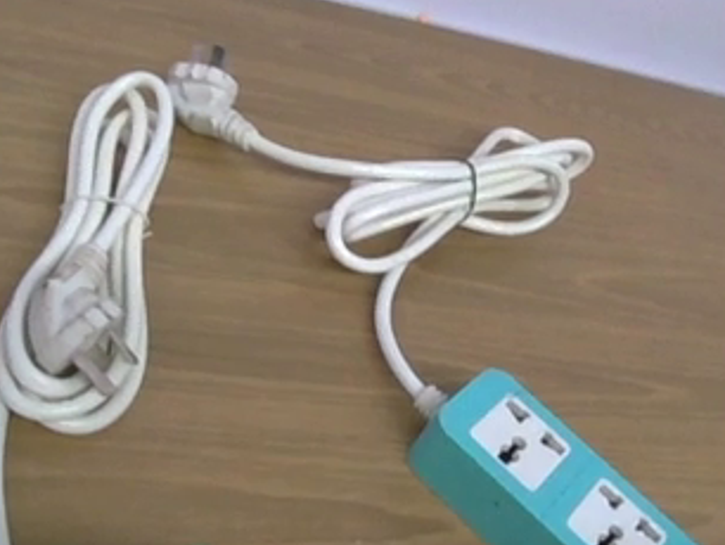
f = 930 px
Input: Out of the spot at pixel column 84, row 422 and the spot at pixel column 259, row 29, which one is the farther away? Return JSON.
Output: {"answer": "spot at pixel column 259, row 29"}
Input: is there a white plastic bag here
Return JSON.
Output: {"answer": false}
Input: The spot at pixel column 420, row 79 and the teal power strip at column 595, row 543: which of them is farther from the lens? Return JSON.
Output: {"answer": "spot at pixel column 420, row 79"}
